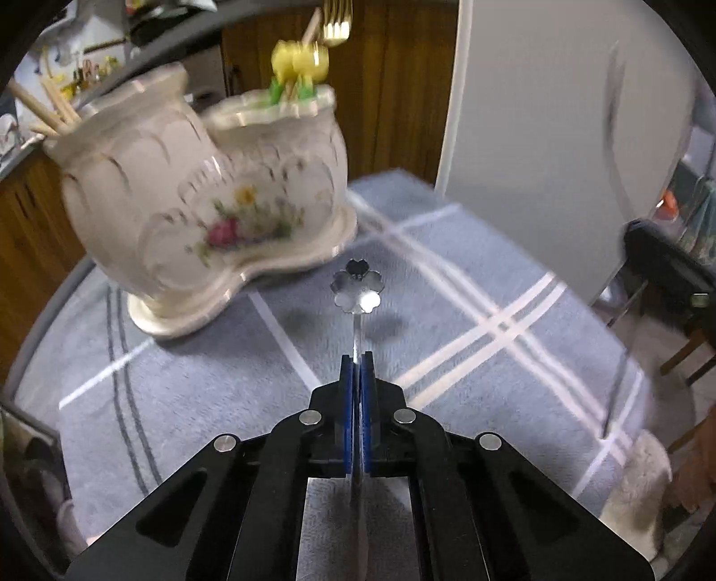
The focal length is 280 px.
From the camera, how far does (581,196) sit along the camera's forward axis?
0.22 m

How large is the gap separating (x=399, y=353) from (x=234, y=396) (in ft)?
0.33

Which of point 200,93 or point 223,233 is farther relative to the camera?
point 200,93

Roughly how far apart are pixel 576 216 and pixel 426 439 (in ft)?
1.06

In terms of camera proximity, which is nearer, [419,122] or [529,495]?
[529,495]

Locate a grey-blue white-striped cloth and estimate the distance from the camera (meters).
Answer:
[470, 358], 0.158 meters

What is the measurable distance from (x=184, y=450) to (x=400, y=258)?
7.95 inches

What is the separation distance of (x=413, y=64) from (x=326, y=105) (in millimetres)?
297

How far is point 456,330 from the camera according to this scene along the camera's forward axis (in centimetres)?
17.1

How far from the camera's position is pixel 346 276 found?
155 millimetres

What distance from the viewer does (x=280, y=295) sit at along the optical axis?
0.19 meters

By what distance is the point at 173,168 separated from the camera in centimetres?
9.3

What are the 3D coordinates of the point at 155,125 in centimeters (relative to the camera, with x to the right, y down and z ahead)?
(-8.7, -7.4, 7.7)

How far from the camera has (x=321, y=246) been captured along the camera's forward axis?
7.29 inches

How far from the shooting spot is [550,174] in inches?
9.00

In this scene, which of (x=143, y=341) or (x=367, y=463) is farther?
(x=143, y=341)

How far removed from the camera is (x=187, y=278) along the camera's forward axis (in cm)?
13.5

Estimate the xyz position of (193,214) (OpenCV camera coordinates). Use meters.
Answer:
(-0.080, -0.039, 0.112)
